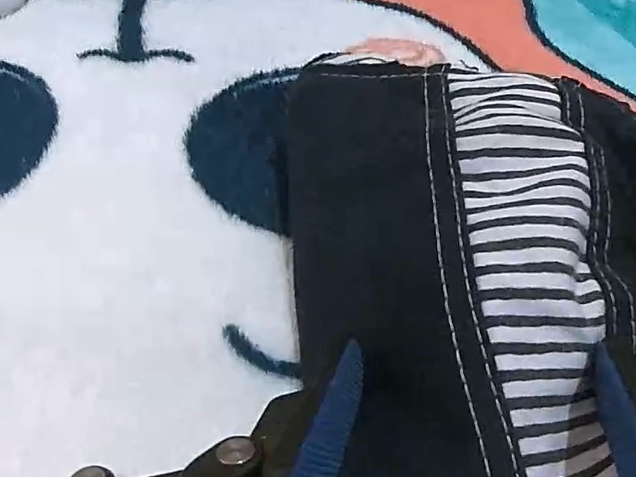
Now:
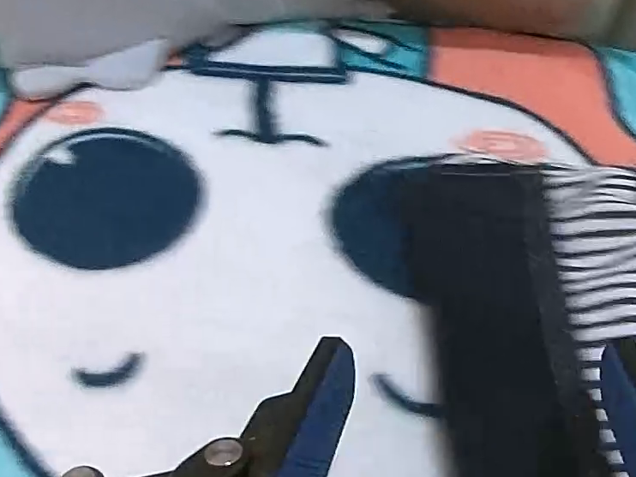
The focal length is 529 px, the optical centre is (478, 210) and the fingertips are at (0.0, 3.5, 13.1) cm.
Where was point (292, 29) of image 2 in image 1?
out of view
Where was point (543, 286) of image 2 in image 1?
[439, 215]
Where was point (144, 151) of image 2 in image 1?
[2, 82]
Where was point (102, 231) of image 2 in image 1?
out of view
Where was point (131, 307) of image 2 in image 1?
out of view
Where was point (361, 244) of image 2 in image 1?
[227, 172]
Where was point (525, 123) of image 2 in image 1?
[428, 32]
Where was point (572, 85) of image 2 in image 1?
out of view
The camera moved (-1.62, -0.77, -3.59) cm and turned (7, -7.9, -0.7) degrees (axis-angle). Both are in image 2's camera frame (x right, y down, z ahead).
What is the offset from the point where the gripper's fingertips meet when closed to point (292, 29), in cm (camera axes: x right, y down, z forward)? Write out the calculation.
In image 1: out of view, so can't triangulate
Estimated depth ≈ 31.3 cm
Right of the camera ≈ -12.0 cm
Down from the camera ≈ -11.7 cm
From the fingertips = (right, down, depth) − fingertips = (-12.0, -11.7, 31.3) − (0.0, 3.5, 13.1) = (-12.0, -15.2, 18.2) cm
Between the fingers? no
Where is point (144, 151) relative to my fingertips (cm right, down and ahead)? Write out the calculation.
In image 1: (2, 82)
Lens distortion: too large to triangulate
Estimated depth ≈ 21.9 cm
Right of the camera ≈ -16.3 cm
Down from the camera ≈ -2.9 cm
From the fingertips = (right, down, depth) − fingertips = (-16.3, -2.9, 21.9) − (0.0, 3.5, 13.1) = (-16.3, -6.4, 8.8) cm
Between the fingers? no
